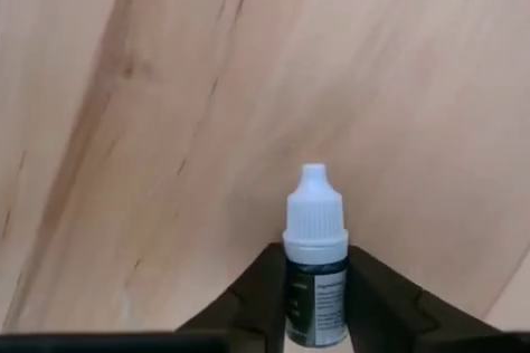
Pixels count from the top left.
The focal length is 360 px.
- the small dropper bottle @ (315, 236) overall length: 1.9 in
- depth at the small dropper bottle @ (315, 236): 3.6 in
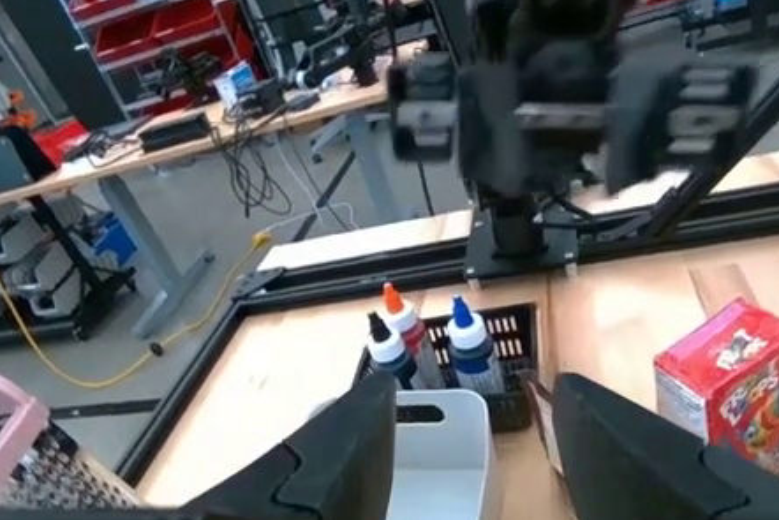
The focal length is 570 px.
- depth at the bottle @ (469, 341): 16.8 in
